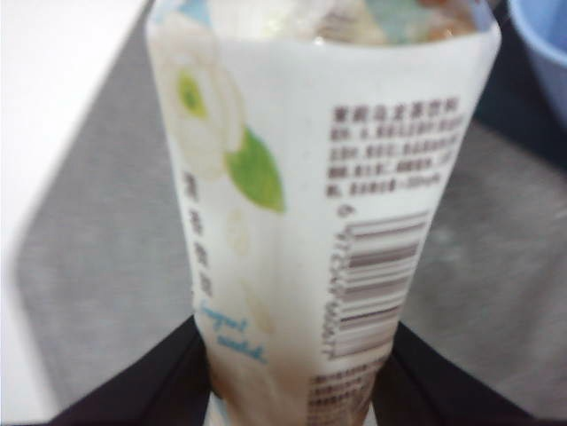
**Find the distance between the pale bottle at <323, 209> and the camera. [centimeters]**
6.5 cm.

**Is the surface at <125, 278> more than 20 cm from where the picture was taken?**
Yes.

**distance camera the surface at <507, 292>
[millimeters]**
239 mm.

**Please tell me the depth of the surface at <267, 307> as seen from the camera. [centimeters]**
7.6 cm.

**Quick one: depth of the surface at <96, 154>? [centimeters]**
53.3 cm.

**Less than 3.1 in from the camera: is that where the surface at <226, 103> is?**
Yes.

